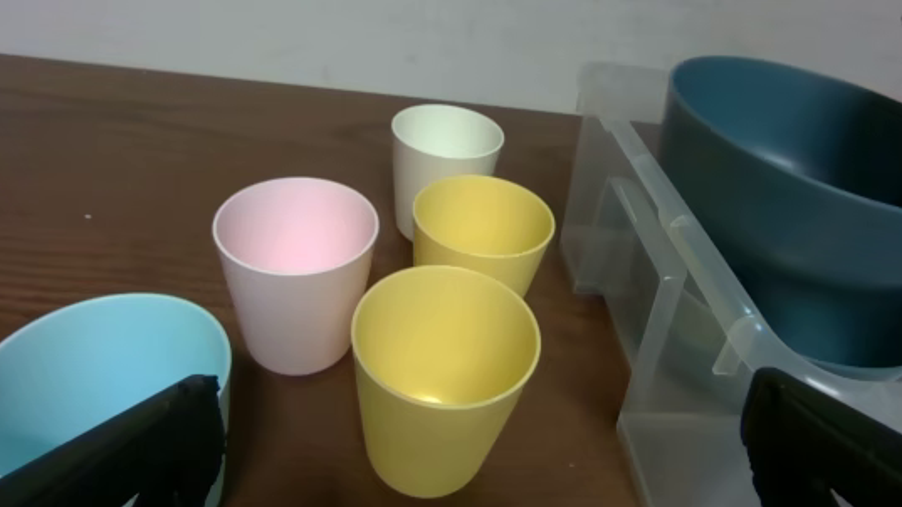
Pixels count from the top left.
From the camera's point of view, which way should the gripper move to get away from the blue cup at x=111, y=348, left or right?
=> right
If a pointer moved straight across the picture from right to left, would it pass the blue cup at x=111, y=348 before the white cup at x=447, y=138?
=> no
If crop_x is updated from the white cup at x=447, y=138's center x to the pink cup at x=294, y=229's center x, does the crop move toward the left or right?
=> left
